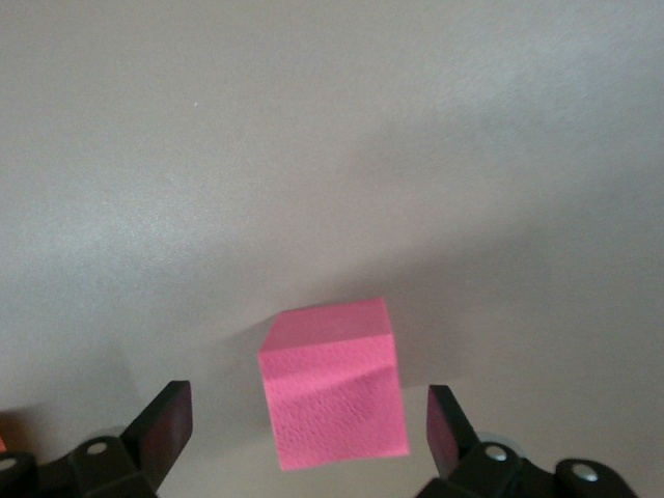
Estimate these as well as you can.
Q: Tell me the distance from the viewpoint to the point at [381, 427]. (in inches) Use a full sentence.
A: The distance between the lens and the point at [381, 427] is 7.0 in.
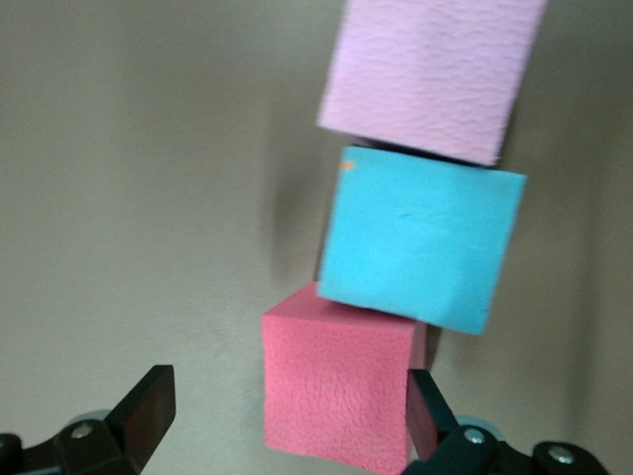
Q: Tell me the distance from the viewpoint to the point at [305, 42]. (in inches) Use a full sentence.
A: The distance between the lens and the point at [305, 42] is 7.5 in.
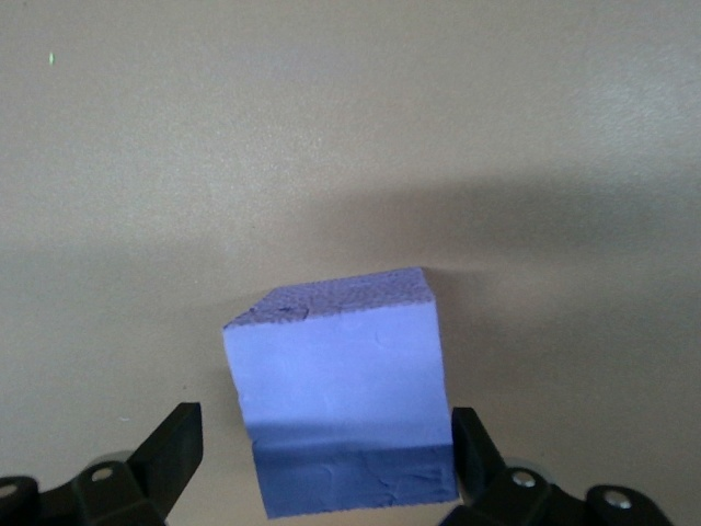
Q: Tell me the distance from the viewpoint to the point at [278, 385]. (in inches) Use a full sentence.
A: The distance between the lens and the point at [278, 385] is 4.8 in.
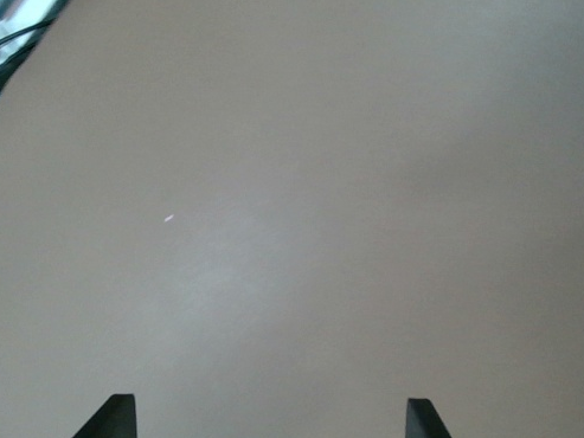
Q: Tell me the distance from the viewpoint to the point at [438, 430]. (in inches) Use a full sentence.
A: The distance between the lens and the point at [438, 430] is 4.9 in.
